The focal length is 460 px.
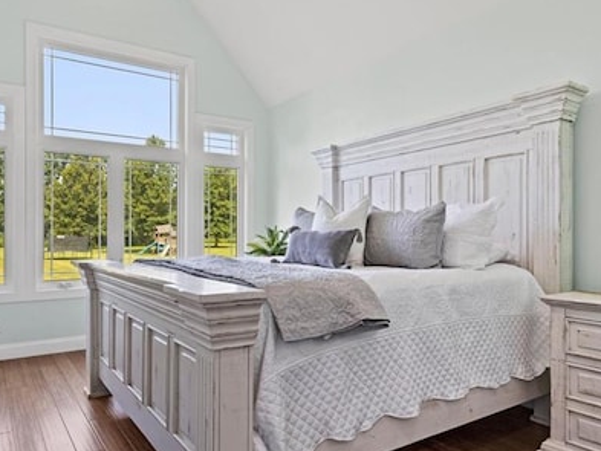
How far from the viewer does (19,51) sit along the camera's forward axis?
3761 mm

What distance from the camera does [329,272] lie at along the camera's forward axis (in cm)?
199

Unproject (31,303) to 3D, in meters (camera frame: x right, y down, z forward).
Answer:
(-2.32, 0.67, 3.77)

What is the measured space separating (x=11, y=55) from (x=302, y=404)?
150 inches

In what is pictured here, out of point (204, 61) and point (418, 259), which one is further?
point (204, 61)

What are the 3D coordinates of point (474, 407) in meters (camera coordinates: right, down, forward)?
(0.82, 0.87, 2.23)

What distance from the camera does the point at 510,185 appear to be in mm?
2949

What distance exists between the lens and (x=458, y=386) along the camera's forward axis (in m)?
2.12

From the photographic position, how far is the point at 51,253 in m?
3.96

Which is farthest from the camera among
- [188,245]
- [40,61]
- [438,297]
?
[188,245]

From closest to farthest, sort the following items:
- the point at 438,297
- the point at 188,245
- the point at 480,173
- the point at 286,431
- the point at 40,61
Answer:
the point at 286,431 < the point at 438,297 < the point at 480,173 < the point at 40,61 < the point at 188,245

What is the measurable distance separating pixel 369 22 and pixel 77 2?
8.41 feet

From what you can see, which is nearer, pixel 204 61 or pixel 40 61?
pixel 40 61

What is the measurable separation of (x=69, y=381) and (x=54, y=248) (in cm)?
141

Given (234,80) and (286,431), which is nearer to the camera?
(286,431)

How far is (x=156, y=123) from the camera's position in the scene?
462cm

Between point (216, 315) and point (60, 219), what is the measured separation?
340cm

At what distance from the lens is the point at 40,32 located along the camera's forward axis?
12.6 feet

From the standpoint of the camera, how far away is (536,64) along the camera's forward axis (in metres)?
3.00

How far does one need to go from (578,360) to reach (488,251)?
714 mm

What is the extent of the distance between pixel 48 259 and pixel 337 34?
126 inches

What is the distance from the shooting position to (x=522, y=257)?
2857 mm

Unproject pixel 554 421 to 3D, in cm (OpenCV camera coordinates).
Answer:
(119, 93, 225)
